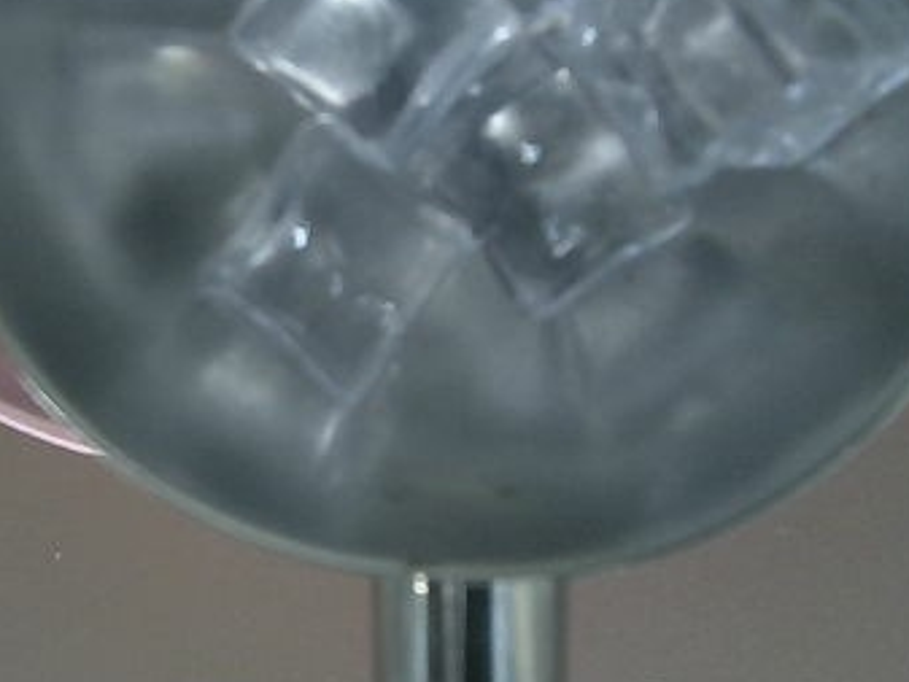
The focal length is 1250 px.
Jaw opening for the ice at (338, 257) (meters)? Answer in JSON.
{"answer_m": 0.020}
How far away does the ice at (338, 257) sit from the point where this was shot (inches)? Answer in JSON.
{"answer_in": 5.1}
